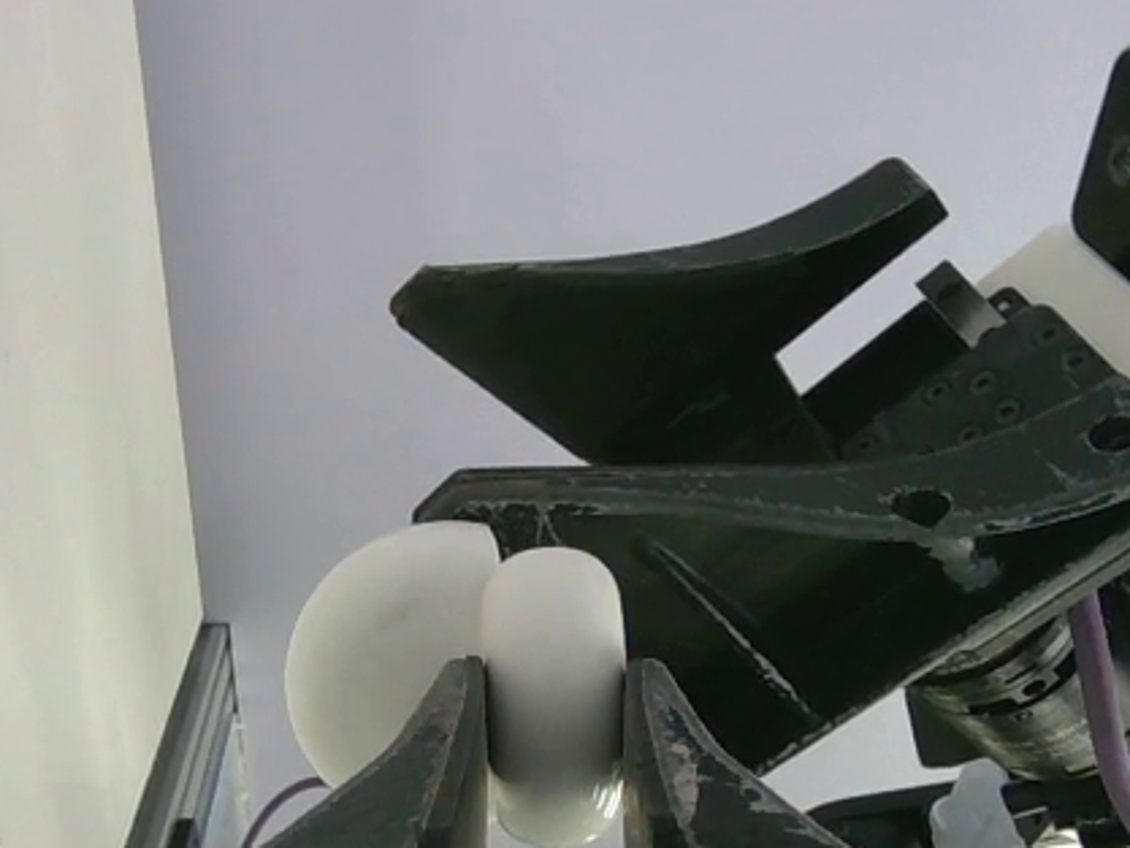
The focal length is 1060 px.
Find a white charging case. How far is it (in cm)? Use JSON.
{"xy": [551, 692], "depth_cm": 13.9}
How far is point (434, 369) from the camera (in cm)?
74.9
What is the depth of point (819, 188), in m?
0.74
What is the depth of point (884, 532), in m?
0.17
